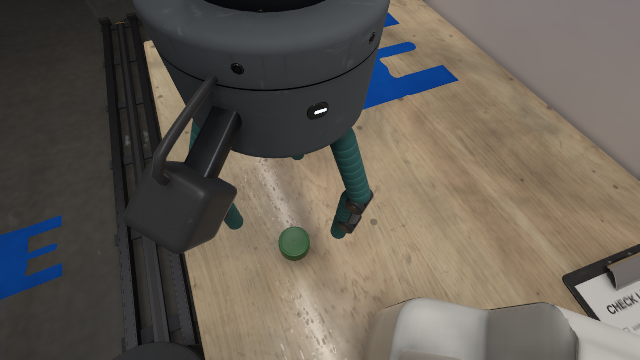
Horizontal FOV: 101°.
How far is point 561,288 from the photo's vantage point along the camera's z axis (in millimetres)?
392

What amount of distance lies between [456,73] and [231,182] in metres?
0.581

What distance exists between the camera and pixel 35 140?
1523mm

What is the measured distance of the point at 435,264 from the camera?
1.320 ft

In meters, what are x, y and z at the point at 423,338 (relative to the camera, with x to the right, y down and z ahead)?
(0.091, 0.139, 0.231)

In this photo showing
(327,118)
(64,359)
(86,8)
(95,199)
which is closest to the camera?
(327,118)

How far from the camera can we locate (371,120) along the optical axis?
0.549 metres

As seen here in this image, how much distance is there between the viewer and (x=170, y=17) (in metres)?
0.083

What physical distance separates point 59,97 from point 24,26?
3.265 feet

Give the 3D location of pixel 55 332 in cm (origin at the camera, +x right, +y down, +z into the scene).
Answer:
(-105.9, 61.1, 105.5)

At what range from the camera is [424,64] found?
652mm

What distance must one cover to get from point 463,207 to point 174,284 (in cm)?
117.1

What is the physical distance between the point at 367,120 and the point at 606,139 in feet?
1.560

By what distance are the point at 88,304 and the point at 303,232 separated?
49.99 inches

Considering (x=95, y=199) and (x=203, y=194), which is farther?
(x=95, y=199)

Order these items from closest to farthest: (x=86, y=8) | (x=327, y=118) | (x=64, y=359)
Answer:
(x=327, y=118) < (x=64, y=359) < (x=86, y=8)

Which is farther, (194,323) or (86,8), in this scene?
(86,8)

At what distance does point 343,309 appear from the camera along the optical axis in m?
0.365

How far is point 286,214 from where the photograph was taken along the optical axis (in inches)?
17.06

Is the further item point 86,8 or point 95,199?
point 86,8

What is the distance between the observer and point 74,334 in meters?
1.054

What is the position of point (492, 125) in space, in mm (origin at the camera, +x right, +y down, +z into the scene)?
(364, -115, 556)

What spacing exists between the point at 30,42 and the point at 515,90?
306.3 cm
